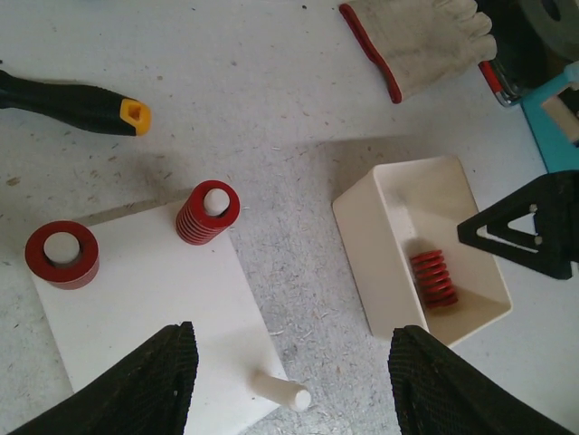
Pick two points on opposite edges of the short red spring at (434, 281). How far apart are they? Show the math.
Actual size ≈ 5.1 cm
Opposite edges: (425, 253), (442, 305)
Apparent size = √((442 - 425)² + (305 - 253)²) = 55 px
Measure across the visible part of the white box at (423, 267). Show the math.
Actual size ≈ 14.4 cm
Opposite edges: (385, 164), (452, 345)
Apparent size = √((452 - 385)² + (345 - 164)²) = 193 px
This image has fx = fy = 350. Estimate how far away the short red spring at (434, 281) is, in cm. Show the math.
Depth = focal length × actual size / apparent size = 350 × 5.1 / 55 = 32.5 cm
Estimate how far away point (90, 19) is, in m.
0.265
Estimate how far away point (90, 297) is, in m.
0.208
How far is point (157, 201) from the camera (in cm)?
25.5
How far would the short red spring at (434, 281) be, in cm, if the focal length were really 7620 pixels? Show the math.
Depth = focal length × actual size / apparent size = 7620 × 5.1 / 55 = 706.6 cm
